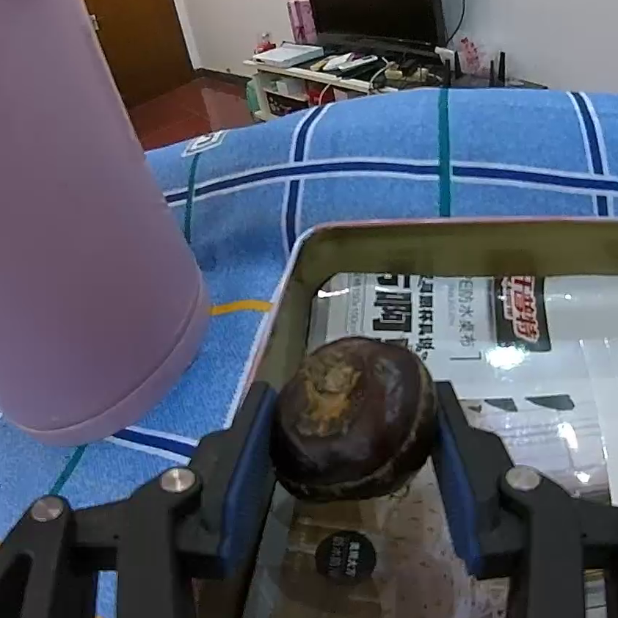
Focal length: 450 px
What's the actual width across the dark brown round fruit at pixel (x=356, y=413) (millimetres)? Leave out the unit. Answer: 38
Which is the more faraway one, the blue checked cloth or the dark brown round fruit at pixel (x=356, y=413)? Answer: blue checked cloth
